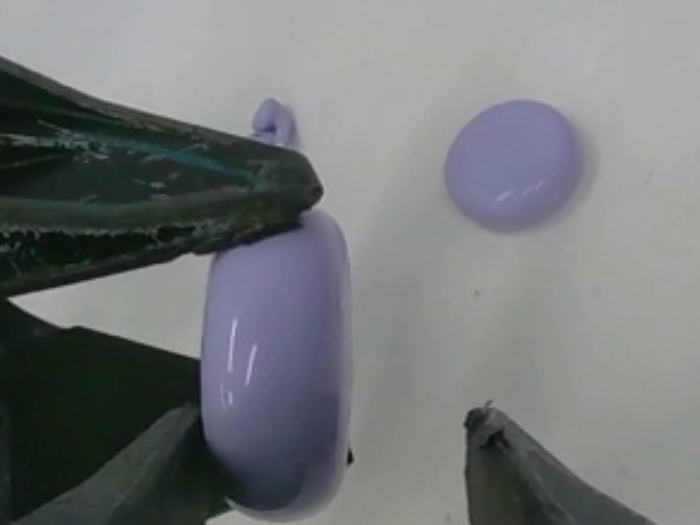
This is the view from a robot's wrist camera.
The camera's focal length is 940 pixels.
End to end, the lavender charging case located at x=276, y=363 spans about 4.1 centimeters.
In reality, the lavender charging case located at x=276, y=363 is 2.0 centimeters wide.
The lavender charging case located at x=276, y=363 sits 12.5 centimeters from the camera.
